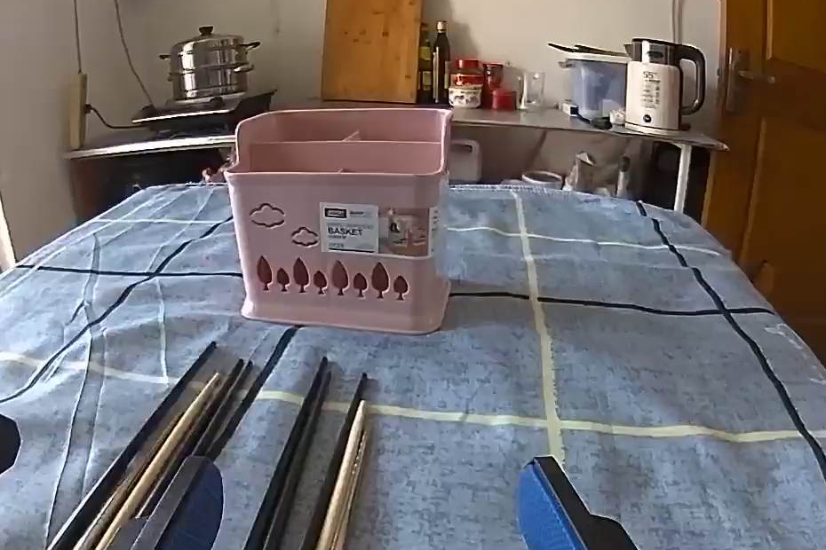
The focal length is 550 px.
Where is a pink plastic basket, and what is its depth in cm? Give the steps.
Location: (337, 196)
Opposite edges: (235, 218), (442, 221)
Size in pixels = √((442 - 235)² + (221 - 218)²) = 207 px
Real size ≈ 14.1 cm
Distance from the camera = focal length × real size / size in pixels = 550 × 14.1 / 207 = 37.5 cm
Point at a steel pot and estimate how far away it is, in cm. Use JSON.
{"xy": [209, 64], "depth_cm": 139.5}
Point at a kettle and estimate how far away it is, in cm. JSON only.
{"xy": [653, 72], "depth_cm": 107.3}
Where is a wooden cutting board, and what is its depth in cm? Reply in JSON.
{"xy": [371, 8], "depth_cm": 149.5}
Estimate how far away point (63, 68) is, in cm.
133.7
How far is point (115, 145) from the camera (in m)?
1.417
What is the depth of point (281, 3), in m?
1.575
